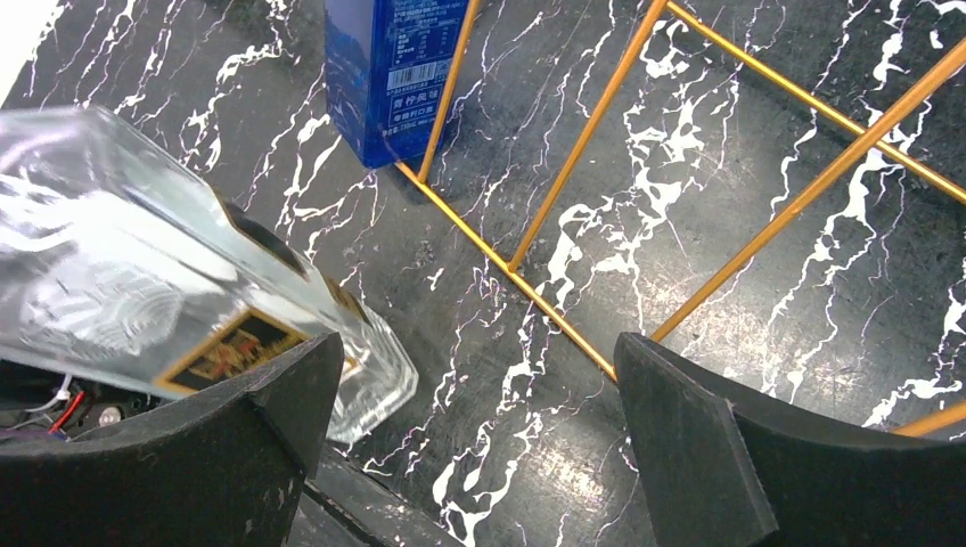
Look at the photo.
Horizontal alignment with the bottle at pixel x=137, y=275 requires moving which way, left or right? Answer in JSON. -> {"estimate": "left"}
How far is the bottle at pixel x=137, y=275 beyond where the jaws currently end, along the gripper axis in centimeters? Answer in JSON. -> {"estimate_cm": 1.2}
